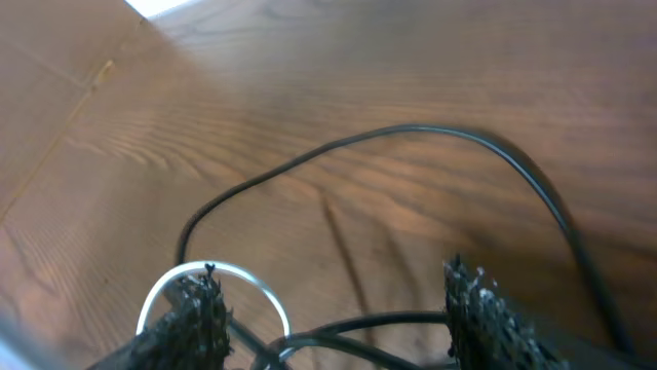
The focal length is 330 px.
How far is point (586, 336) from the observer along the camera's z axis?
0.437 feet

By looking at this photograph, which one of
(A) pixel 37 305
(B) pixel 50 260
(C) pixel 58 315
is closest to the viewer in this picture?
(C) pixel 58 315

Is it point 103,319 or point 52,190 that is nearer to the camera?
point 103,319

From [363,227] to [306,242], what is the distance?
0.044 m

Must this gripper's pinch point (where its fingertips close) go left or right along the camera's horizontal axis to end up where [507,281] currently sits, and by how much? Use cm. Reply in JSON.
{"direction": "right", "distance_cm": 8.6}

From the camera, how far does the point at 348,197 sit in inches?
8.99

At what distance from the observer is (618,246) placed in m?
0.141

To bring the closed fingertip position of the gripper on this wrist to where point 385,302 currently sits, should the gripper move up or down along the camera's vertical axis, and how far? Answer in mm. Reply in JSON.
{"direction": "down", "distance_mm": 30}

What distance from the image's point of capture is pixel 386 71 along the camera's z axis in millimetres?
265

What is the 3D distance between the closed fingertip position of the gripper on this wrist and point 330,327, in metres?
0.109

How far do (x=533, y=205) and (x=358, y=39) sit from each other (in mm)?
210

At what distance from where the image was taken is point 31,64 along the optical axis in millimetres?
654

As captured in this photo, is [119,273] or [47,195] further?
[47,195]

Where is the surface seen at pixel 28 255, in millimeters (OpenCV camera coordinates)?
(-447, 108, 496)

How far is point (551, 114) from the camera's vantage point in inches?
7.11

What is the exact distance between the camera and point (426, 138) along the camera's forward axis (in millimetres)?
217

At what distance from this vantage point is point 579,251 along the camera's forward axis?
147 millimetres

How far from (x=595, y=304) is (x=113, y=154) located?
56.9 centimetres

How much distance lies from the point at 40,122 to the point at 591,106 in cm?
88.4

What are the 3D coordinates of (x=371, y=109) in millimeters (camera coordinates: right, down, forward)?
(35, -56, 254)

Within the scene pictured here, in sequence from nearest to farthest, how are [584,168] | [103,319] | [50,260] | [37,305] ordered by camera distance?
[584,168]
[103,319]
[37,305]
[50,260]

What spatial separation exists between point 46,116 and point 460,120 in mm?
818

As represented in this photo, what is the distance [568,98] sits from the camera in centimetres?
18.0

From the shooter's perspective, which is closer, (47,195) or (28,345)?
(28,345)

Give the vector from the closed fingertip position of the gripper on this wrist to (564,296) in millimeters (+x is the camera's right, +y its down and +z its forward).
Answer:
(103, 14, 48)

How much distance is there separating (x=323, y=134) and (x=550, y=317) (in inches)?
7.44

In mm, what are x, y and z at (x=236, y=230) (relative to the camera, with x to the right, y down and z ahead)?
(-73, 39, 274)
